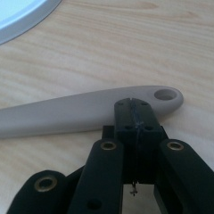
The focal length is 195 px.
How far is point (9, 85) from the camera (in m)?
0.141
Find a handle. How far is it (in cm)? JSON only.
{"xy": [56, 116], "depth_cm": 11.5}
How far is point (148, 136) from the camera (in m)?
0.076
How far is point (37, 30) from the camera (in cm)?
16.9
